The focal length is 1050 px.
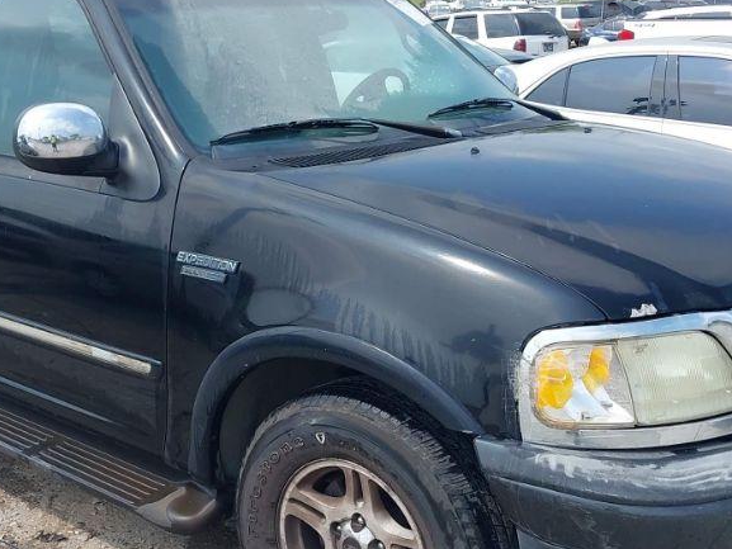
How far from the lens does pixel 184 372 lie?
3.07 metres

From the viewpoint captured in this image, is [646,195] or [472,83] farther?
[472,83]

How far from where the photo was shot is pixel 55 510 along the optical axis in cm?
413

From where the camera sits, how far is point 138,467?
3402 millimetres

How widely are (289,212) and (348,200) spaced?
6.3 inches

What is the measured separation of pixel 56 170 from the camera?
3.10 meters

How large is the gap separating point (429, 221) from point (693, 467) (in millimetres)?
868

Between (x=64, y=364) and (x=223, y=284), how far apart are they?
2.82 feet

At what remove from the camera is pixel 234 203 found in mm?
2936

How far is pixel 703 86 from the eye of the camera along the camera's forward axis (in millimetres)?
7091

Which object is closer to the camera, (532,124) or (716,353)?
(716,353)

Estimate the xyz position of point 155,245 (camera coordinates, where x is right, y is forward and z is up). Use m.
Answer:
(-0.62, 3.08, 0.09)

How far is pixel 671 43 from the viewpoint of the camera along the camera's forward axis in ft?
24.0

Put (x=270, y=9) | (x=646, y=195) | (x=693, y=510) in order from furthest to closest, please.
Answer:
(x=270, y=9), (x=646, y=195), (x=693, y=510)

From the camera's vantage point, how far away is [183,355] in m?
3.06

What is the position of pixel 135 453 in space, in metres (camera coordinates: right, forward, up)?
(-0.76, 3.42, -0.59)

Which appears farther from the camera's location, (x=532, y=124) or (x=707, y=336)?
(x=532, y=124)

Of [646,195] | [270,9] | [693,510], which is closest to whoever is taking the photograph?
[693,510]

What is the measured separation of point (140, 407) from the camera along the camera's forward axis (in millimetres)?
3267

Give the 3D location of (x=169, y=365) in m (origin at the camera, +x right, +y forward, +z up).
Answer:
(-0.59, 3.11, -0.27)

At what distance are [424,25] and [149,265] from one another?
69.5 inches

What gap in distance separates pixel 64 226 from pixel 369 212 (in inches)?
43.8

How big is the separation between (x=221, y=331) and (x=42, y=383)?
100 centimetres
